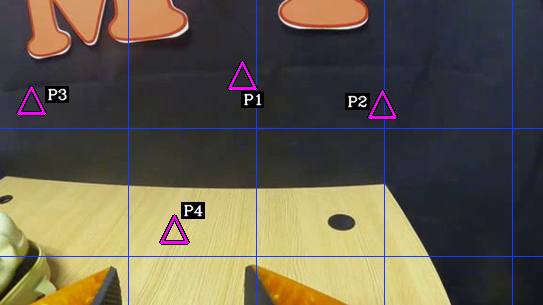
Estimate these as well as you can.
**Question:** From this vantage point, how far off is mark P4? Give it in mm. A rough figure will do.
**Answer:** Mark P4 sits about 546mm away.

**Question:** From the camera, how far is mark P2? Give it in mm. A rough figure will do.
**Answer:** Depth: 572mm.

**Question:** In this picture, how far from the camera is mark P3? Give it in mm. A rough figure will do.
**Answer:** 528mm or so.

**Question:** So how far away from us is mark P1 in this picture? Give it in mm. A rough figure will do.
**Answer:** Somewhere near 532mm.

